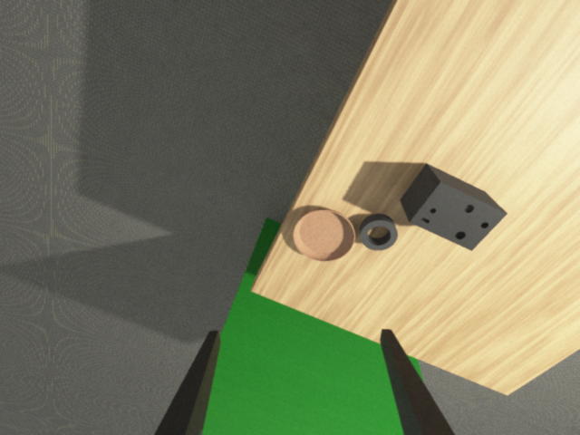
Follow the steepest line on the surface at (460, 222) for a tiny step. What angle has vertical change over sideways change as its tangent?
about 0 deg
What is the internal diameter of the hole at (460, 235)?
about 1.1 centimeters
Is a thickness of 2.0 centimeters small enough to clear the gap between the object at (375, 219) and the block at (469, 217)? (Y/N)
Y
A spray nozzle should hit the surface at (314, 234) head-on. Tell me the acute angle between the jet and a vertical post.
about 0 deg
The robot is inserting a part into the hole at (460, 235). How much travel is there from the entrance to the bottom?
about 0.6 centimeters
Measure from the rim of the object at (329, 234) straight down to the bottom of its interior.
about 1.1 centimeters
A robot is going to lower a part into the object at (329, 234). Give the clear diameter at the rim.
about 8.6 centimeters
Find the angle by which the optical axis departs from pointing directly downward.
about 31 deg
